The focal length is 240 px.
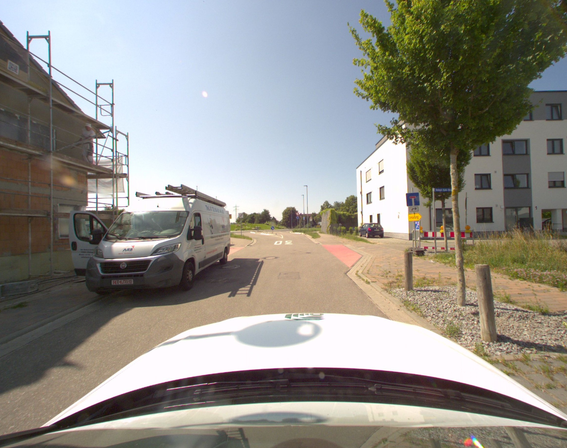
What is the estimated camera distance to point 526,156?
738 inches

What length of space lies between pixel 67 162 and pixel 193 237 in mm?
6851

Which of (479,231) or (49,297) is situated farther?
(479,231)

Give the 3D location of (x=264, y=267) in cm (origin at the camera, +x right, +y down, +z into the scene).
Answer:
(-62, 150, 836)

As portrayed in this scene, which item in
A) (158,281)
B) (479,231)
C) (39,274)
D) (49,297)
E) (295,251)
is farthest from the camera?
(479,231)

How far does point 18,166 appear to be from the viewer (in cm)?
870

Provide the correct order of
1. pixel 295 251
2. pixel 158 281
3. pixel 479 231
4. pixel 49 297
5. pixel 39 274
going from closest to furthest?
pixel 158 281, pixel 49 297, pixel 39 274, pixel 295 251, pixel 479 231

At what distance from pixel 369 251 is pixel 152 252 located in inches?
415

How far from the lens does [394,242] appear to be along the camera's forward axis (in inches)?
685

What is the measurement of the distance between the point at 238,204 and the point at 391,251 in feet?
73.1

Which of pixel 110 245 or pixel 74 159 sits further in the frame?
pixel 74 159

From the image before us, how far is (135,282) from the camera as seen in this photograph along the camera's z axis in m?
5.06

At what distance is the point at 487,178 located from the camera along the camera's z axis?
19089 mm

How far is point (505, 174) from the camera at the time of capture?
1905cm

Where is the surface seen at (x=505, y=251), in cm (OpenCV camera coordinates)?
(676, 83, 676)

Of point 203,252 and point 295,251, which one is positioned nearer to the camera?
point 203,252

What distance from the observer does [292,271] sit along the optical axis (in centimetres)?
777

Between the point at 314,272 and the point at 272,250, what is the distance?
702cm

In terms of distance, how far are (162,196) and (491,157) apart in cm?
2459

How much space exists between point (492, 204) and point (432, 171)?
46.1 feet

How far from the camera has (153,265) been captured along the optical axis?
204 inches

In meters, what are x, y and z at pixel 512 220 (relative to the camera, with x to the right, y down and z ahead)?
(19.52, -0.27, 18.82)

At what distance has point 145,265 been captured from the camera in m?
5.32
